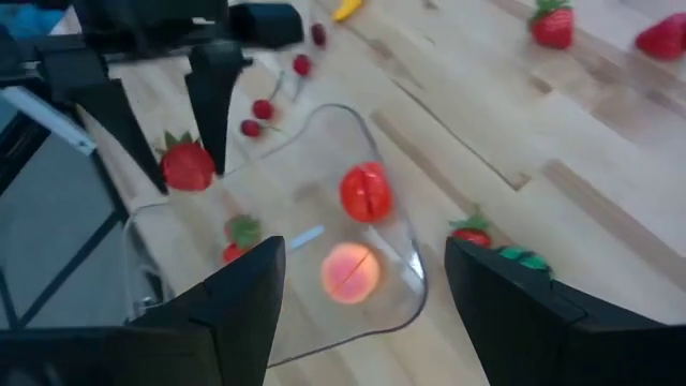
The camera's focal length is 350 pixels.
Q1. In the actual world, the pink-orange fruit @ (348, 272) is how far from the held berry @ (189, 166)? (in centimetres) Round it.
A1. It's about 16 centimetres.

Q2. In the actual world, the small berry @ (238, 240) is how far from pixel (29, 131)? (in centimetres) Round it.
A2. It's about 49 centimetres.

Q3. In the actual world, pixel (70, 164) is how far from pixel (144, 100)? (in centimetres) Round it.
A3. It's about 17 centimetres.

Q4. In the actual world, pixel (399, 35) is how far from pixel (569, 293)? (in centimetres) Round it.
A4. It's about 36 centimetres.

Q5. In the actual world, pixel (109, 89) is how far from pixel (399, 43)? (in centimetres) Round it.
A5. It's about 29 centimetres.

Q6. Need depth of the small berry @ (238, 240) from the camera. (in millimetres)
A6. That's 382 millimetres.

